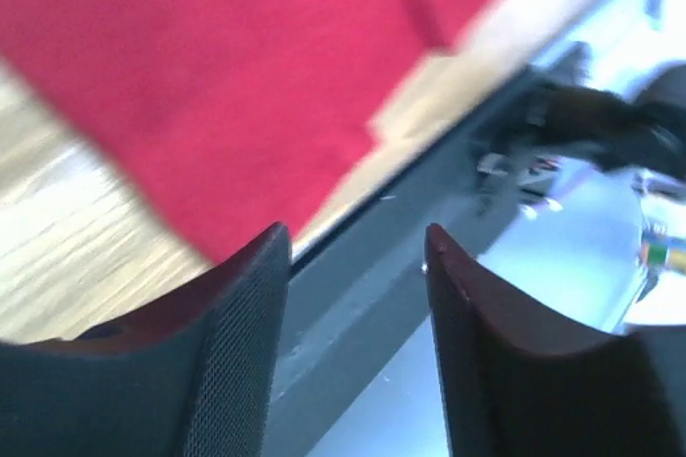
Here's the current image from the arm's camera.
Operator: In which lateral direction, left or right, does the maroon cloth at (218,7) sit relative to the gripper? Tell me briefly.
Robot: For alignment with the maroon cloth at (218,7), the direction of travel is left.
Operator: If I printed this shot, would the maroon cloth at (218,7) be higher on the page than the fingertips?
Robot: Yes.
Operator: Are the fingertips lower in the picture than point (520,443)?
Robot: No.
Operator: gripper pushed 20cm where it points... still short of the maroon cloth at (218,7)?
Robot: no
